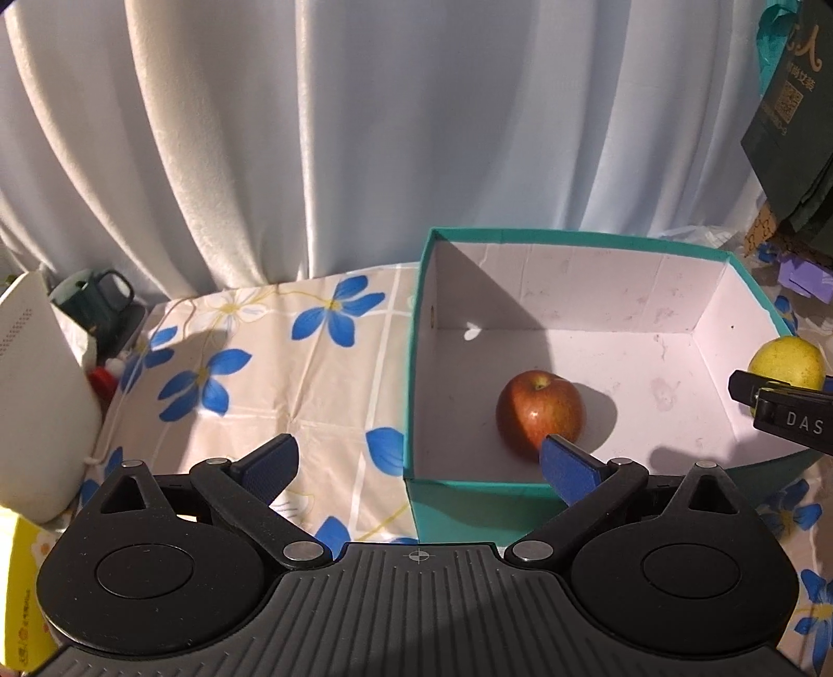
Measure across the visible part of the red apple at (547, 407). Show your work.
True span ~ 6.1 cm
Edges: (499, 433), (578, 391)
Span in pixels = sqrt((578 - 499)**2 + (433 - 391)**2) = 89 px
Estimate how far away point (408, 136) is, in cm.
34.3
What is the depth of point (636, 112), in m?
0.337
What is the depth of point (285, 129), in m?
0.304
